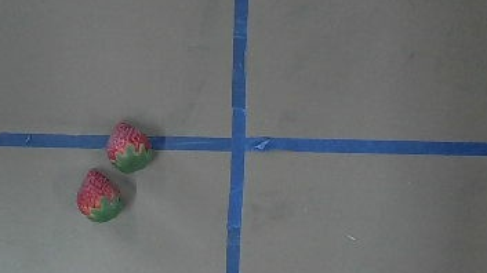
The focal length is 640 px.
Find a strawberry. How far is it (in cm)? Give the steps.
Location: (128, 148)
Edges: (116, 168), (141, 131)
Size in pixels = sqrt((141 - 116)^2 + (168 - 131)^2) = 45 px
True size ≈ 3.0 cm
Depth = focal length * true size / size in pixels = 640 * 3.0 / 45 = 42.7 cm
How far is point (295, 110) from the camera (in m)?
0.465
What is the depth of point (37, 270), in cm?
47.7
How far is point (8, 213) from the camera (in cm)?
47.1
